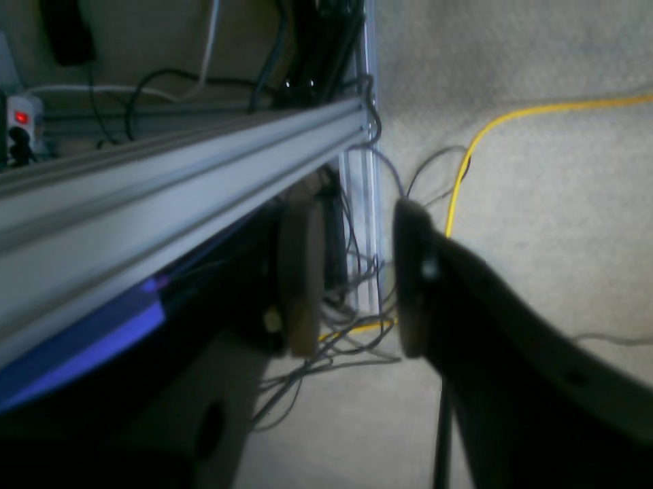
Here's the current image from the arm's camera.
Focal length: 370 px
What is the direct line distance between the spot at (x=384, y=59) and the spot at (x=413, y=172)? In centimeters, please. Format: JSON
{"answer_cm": 18.9}
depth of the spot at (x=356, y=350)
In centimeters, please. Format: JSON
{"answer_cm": 88.6}
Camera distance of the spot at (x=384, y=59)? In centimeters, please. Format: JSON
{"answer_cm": 58.6}
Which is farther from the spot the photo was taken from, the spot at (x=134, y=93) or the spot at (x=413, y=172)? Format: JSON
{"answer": "spot at (x=134, y=93)"}
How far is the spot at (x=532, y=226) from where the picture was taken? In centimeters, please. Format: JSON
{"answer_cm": 61.7}
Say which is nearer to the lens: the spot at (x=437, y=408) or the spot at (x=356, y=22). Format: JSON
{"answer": "spot at (x=356, y=22)"}
